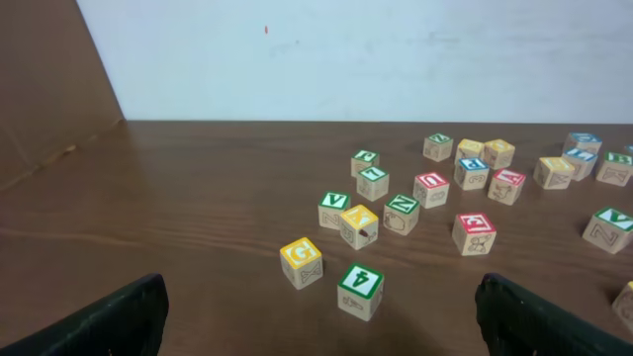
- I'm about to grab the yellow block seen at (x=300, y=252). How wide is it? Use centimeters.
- 2.9 cm
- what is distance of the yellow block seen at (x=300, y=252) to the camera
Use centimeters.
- 29.9 cm
